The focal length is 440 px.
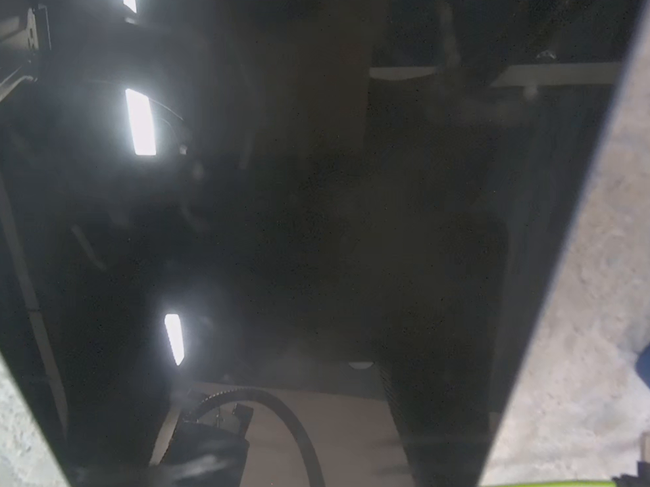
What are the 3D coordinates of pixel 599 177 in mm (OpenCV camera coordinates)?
(51, -11, 89)

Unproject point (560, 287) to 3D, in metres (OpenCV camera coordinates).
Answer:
(0.052, 0.010, 0.105)

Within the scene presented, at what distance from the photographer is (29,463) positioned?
104 mm

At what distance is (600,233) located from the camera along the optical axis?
0.098 meters

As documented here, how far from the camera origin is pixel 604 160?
0.087 metres

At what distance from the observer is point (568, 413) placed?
0.140 m

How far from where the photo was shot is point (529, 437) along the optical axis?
5.69 inches

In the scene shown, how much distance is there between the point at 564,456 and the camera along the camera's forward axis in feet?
0.515

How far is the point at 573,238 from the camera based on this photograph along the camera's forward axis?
9.6cm

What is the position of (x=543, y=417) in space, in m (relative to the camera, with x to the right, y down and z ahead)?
(0.065, 0.049, 0.138)

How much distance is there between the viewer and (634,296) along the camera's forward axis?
0.369 ft

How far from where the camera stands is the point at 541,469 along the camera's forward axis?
0.160m
